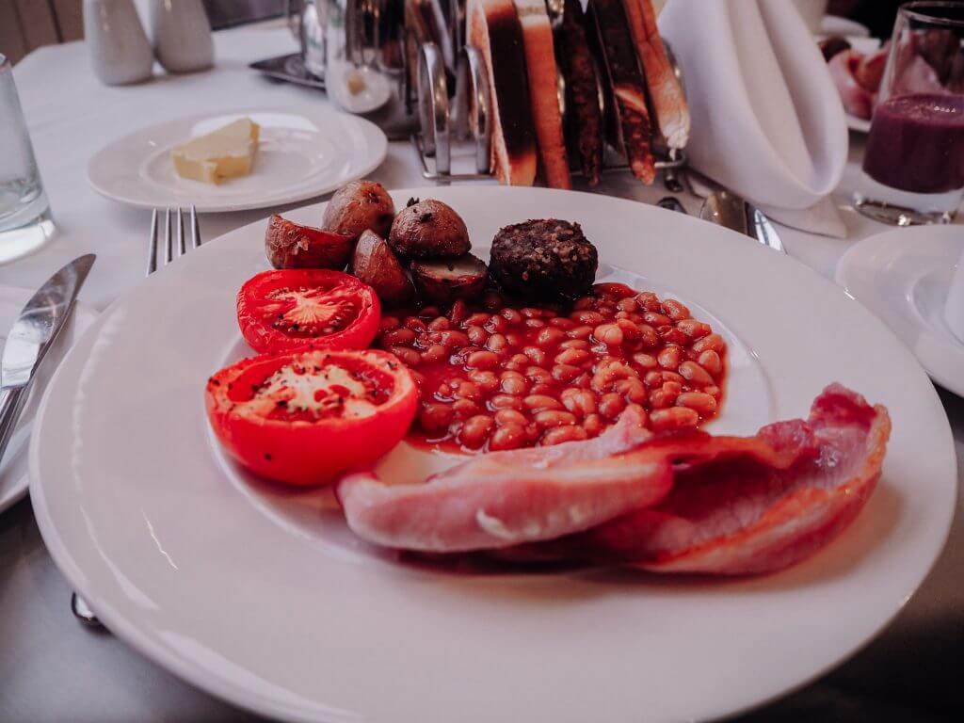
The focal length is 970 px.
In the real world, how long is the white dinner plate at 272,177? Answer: 148 millimeters.
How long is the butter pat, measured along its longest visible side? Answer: 42 millimeters.
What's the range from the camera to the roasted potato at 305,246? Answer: 360 millimeters.
